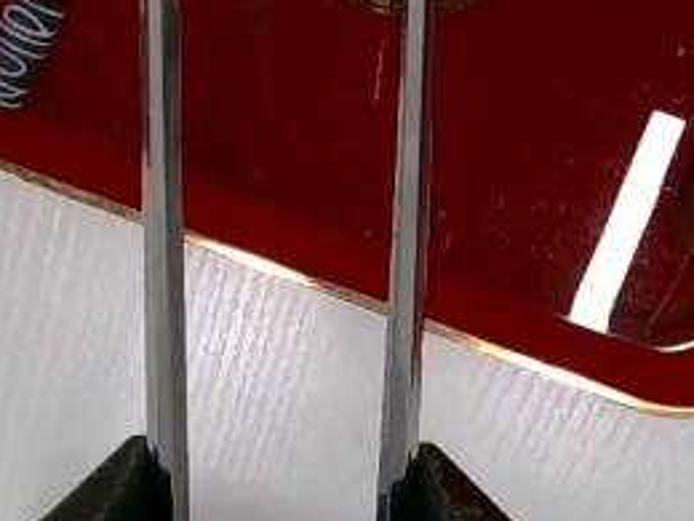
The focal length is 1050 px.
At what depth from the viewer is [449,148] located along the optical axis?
0.241 meters

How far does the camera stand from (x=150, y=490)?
0.404 feet

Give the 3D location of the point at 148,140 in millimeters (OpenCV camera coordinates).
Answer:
(-46, -27, 241)

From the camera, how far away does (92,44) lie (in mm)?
233

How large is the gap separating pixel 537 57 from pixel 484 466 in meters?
0.103

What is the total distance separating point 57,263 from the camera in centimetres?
25.1

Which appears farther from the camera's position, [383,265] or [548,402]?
[548,402]

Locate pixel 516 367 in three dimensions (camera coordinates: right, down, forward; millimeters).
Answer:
(42, 27, 260)

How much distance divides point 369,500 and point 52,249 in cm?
10.3

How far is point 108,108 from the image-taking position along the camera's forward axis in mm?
237

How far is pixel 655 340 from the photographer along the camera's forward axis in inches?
9.94

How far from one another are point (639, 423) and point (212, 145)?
0.415 feet

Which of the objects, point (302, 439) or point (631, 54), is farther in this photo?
point (302, 439)

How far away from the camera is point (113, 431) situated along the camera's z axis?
0.265 meters

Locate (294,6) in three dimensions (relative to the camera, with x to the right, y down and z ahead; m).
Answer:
(-0.012, -0.055, 0.231)

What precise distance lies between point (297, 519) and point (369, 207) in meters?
0.088

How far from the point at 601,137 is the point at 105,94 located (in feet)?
0.368

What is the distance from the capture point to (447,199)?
24.4 centimetres

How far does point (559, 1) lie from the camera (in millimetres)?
231

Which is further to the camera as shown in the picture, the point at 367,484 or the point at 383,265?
the point at 367,484

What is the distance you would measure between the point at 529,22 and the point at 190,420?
127 millimetres
